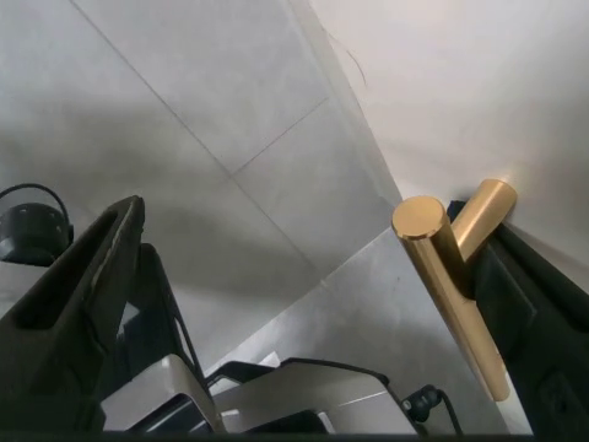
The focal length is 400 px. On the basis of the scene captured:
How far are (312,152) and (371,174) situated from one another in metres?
0.132

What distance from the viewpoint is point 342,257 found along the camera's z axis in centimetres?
87.2

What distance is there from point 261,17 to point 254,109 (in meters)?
0.122

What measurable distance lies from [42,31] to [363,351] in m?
0.731

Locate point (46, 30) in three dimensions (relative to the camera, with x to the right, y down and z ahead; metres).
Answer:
(-0.275, -0.212, 0.424)

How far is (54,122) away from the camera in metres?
0.493

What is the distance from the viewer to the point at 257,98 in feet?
1.838

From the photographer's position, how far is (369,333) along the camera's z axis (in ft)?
2.664

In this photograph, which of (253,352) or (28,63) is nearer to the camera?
(28,63)

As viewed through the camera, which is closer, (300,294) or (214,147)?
(214,147)

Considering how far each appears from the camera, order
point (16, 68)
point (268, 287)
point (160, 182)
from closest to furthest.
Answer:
point (16, 68), point (160, 182), point (268, 287)

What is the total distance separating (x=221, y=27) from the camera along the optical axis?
485 millimetres

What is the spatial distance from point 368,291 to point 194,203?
420 millimetres

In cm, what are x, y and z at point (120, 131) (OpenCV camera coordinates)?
(-23.7, -12.1, 53.2)

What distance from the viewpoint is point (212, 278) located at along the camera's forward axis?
782 millimetres

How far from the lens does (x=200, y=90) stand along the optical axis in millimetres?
528

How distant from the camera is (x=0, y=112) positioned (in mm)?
464

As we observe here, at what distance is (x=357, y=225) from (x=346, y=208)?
0.065 meters

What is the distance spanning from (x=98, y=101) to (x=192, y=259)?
33.1cm

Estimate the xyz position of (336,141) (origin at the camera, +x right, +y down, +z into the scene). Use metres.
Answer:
(0.067, -0.127, 0.652)

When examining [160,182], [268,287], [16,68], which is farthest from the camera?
[268,287]

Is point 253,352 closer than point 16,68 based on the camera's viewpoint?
No

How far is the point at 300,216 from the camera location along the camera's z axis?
0.756 m
